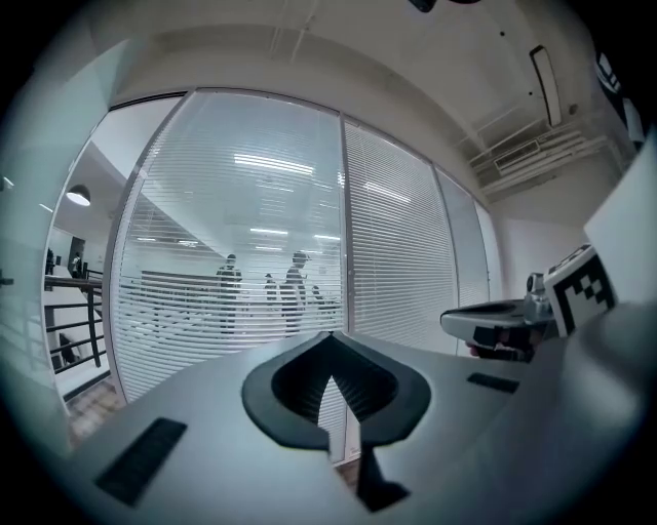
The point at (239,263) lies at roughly 50 centimetres from the camera.
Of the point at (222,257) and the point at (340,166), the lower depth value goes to the point at (222,257).
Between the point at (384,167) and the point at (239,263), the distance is 95 centimetres.
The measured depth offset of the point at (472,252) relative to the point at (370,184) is 36 centimetres.
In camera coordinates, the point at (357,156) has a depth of 78 centimetres.
